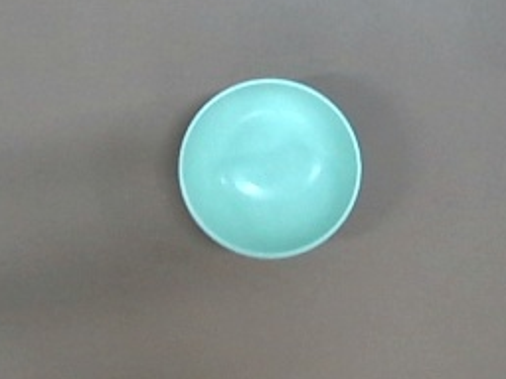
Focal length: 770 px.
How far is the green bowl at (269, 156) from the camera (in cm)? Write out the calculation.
Physical size ~ 14.0 cm
Edge pixels: (178, 168), (360, 168)
Size in pixels = 360 - 178 = 182 px
Depth = focal length * physical size / size in pixels = 770 * 14.0 / 182 = 59.2 cm
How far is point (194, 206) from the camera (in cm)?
59.4
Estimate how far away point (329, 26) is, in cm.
59.4
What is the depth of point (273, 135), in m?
0.607
